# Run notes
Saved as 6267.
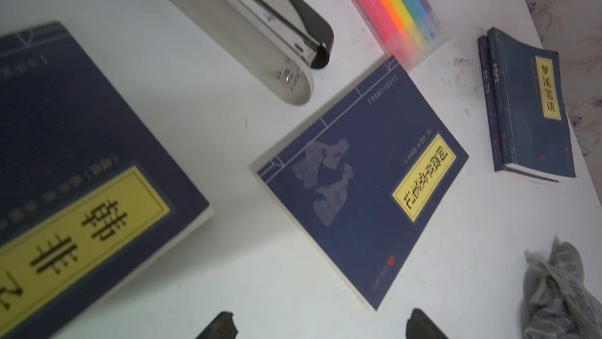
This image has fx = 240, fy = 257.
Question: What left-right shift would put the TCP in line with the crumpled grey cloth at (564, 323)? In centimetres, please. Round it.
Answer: right 26

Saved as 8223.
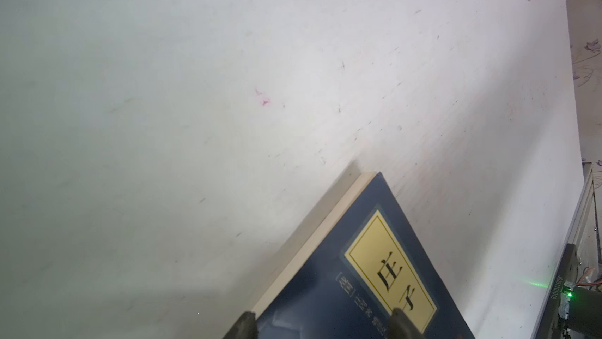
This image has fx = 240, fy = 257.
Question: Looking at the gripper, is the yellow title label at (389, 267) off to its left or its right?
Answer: right

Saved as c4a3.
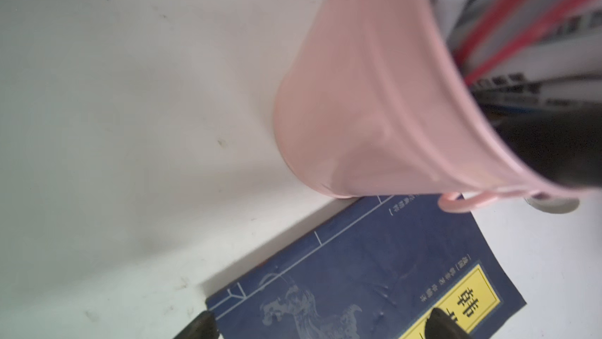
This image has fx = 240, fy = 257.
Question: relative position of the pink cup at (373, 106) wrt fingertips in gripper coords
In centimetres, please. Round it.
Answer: right 1, up 8, forward 0

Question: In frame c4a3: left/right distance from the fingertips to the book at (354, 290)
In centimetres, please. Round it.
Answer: right 2

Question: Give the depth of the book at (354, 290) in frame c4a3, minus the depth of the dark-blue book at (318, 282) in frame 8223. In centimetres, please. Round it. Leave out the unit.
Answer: 4

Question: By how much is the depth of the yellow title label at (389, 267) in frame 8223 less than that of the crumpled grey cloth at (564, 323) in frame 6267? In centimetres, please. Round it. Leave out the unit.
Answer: 12

